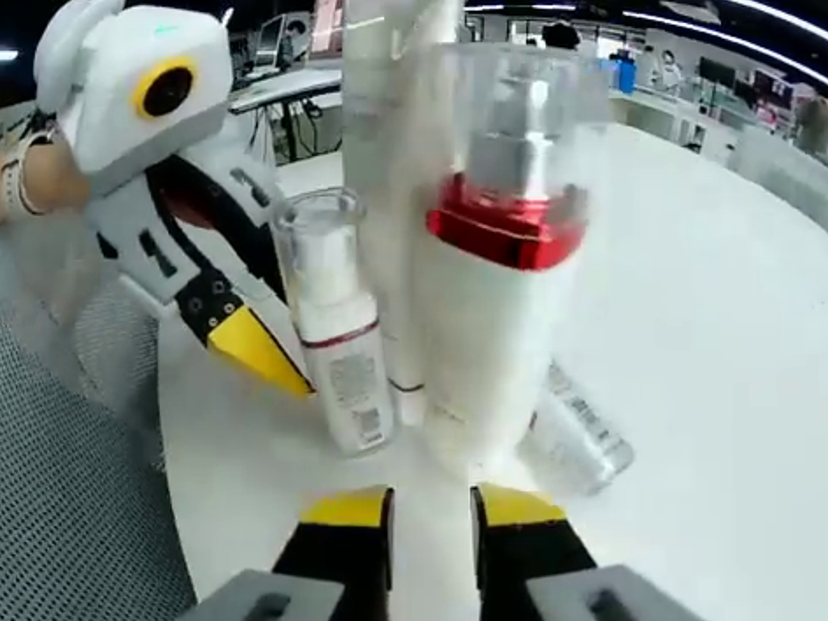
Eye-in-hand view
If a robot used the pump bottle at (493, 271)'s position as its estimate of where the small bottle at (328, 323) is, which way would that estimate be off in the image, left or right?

right

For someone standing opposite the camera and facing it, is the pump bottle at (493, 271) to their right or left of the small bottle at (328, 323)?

left

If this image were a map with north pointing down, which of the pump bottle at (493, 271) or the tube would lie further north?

the pump bottle

